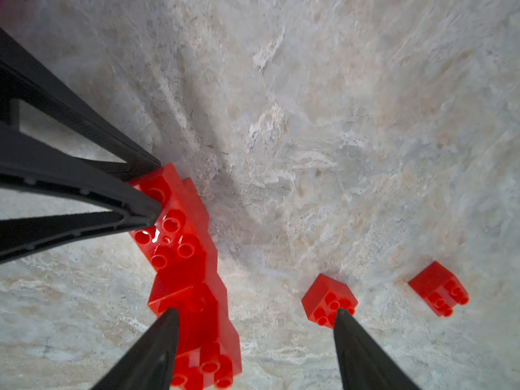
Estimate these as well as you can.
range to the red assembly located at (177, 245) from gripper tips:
5.8 centimeters
